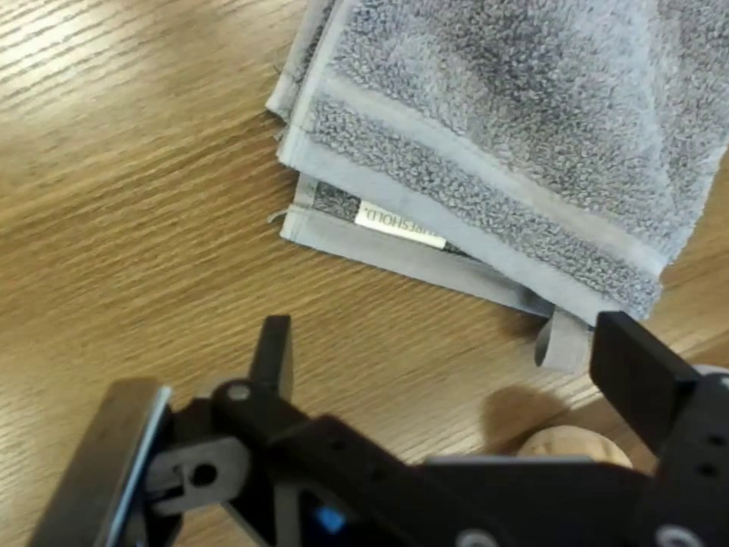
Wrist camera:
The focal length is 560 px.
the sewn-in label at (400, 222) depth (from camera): 9.2 inches.
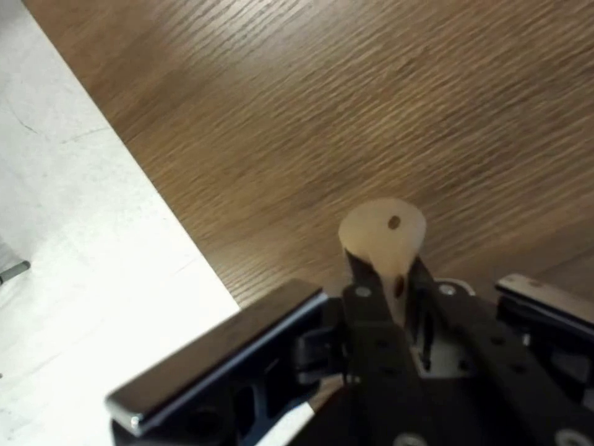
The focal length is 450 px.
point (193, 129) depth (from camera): 9.1 inches.
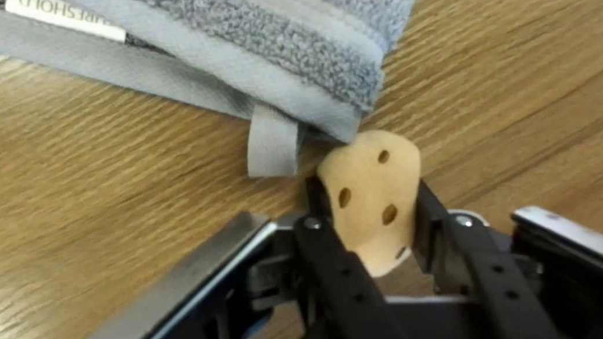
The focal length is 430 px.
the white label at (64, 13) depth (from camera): 5.8 inches.
